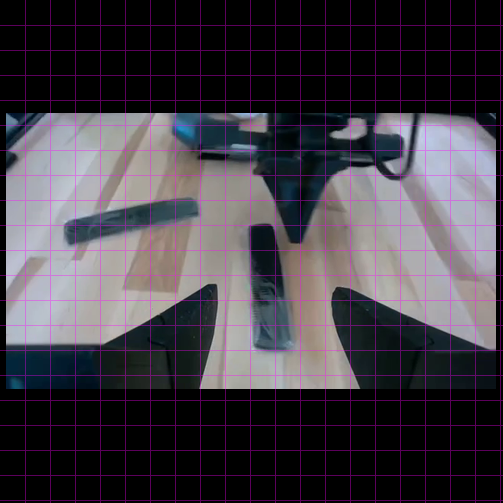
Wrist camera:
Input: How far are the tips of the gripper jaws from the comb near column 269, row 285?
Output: Distance is 4.4 in.
